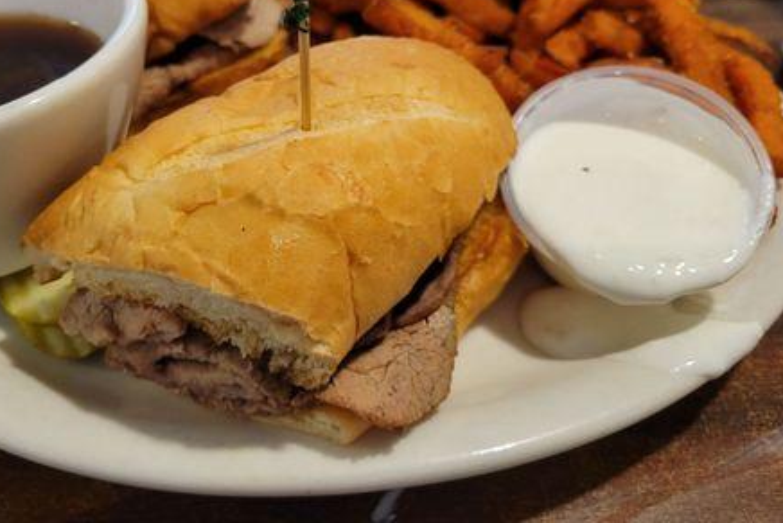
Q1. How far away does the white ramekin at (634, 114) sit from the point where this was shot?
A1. The depth of the white ramekin at (634, 114) is 0.351 meters.

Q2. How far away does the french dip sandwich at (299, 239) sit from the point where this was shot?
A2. The depth of the french dip sandwich at (299, 239) is 0.276 meters.

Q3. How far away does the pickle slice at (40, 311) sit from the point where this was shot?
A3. The depth of the pickle slice at (40, 311) is 0.307 meters.

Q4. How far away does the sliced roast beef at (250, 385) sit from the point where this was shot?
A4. The depth of the sliced roast beef at (250, 385) is 0.281 meters.

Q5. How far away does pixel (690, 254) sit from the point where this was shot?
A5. The depth of pixel (690, 254) is 0.301 meters.

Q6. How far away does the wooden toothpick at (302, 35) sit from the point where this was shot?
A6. The depth of the wooden toothpick at (302, 35) is 0.280 meters.

